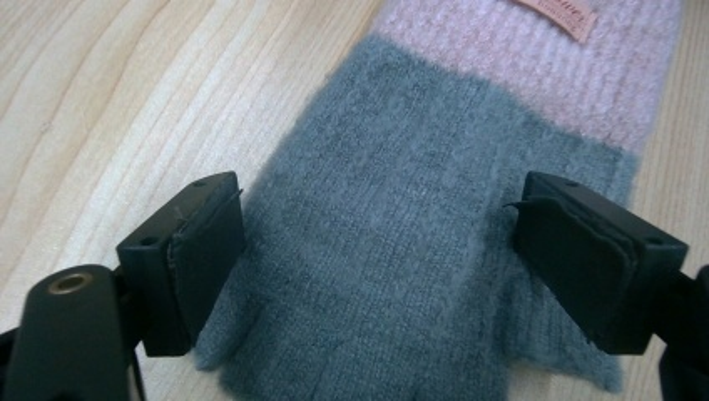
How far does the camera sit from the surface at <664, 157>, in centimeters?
13.0cm
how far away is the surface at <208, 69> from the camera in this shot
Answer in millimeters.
132mm
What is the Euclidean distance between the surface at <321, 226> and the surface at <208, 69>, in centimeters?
7.7cm
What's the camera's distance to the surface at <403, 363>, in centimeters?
9.1cm
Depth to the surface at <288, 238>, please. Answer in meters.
0.099m
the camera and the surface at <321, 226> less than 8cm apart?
No
